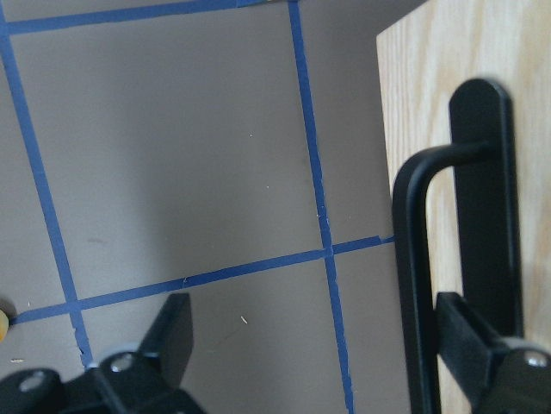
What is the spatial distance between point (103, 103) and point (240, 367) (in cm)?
27.3

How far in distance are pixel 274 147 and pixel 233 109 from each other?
0.162 ft

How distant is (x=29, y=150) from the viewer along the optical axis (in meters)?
0.33

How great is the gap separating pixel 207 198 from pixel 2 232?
17.3 cm

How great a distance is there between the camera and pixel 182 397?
0.264 ft

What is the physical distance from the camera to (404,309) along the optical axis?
142 millimetres

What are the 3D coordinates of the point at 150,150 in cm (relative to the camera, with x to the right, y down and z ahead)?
(-11.5, -4.8, 35.1)

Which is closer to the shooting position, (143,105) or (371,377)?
(143,105)

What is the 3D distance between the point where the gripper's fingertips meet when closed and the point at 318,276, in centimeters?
23.8

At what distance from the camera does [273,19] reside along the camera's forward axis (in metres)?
0.35

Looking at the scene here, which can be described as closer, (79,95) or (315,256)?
(79,95)

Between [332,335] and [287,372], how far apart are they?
0.190ft

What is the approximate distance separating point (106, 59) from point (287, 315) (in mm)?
281

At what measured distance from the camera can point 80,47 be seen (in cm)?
33.0

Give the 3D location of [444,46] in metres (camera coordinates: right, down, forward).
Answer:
(0.075, -0.073, 0.185)

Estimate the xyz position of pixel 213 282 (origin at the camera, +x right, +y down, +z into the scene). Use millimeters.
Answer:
(-64, 72, 377)

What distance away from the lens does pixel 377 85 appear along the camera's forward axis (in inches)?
14.83

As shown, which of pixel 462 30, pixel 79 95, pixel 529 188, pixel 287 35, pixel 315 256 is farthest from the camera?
pixel 315 256

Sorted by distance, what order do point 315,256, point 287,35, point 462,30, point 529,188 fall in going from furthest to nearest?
point 315,256
point 287,35
point 462,30
point 529,188

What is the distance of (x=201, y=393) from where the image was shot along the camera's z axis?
0.39 m

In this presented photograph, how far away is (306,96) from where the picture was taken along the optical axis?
0.37 metres

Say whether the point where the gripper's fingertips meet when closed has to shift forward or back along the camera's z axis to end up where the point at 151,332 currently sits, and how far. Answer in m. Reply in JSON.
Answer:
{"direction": "back", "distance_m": 0.043}

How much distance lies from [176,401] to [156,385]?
0.01 meters

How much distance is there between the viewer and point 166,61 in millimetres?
343

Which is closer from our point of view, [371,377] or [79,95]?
[79,95]

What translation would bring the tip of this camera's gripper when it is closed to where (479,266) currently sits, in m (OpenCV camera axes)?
(0.071, -0.013, 0.009)

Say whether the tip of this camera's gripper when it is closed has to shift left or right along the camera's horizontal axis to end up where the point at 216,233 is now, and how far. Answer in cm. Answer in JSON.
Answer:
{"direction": "left", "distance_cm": 7.2}
